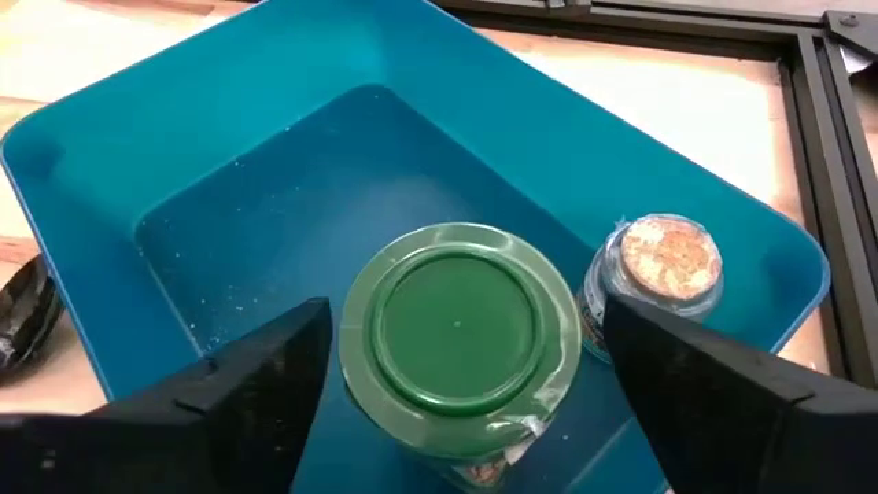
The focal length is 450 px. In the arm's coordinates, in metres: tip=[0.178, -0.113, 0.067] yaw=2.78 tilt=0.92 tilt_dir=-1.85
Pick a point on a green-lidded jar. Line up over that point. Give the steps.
Green-lidded jar: at (457, 336)
Where the gripper would land: (480, 322)
Gap right in the picture ≈ -0.003 m
Gap up in the picture ≈ -0.011 m
Picture right, in the arm's axes = (cos(yaw), sin(yaw)) = (cos(2.78), sin(2.78)) = (-0.935, 0.354)
Picture up, in the arm's axes = (-sin(yaw), cos(yaw)) = (-0.354, -0.935)
Move = gap right · picture right + gap up · picture up = -0.003 · (-0.935, 0.354) + (-0.011) · (-0.354, -0.935) = (0.007, 0.009) m
Target = tip + move = (0.178, -0.113) + (0.007, 0.009) = (0.185, -0.104) m
Length of the move = √(0.007² + 0.009²) = 0.011 m
Already lined up (within 0.02 m)? 0.011 < 0.02, so yes
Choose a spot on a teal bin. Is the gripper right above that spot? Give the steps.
Teal bin: at (124, 124)
Where the gripper would land: (480, 322)
Gap right in the picture ≈ -0.163 m
Gap up in the picture ≈ 0.118 m
Picture right, in the arm's axes = (cos(yaw), sin(yaw)) = (cos(2.78), sin(2.78)) = (-0.935, 0.354)
Picture up, in the arm's axes = (-sin(yaw), cos(yaw)) = (-0.354, -0.935)
Move = gap right · picture right + gap up · picture up = -0.163 · (-0.935, 0.354) + 0.118 · (-0.354, -0.935) = (0.111, -0.168) m
Target = tip + move = (0.178, -0.113) + (0.111, -0.168) = (0.289, -0.281) m
Length of the move = √(0.111² + (-0.168)²) = 0.201 m
Lined up (within 0.02 m)? 0.201 ≥ 0.02, so no
